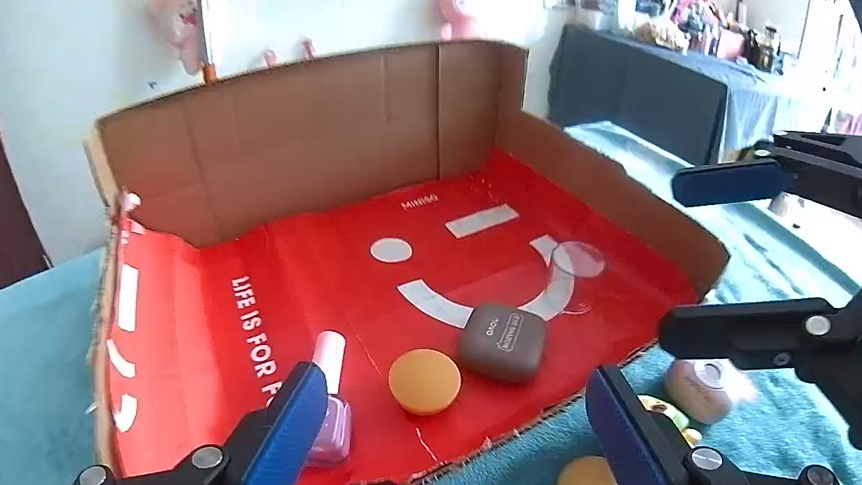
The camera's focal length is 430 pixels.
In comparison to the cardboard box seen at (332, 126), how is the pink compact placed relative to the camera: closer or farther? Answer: closer
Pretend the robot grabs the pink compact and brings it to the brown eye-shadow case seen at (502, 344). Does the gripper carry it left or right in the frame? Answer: left
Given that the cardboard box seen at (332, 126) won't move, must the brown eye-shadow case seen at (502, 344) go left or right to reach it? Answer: left
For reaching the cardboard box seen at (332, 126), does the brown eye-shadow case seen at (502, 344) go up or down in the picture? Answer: up
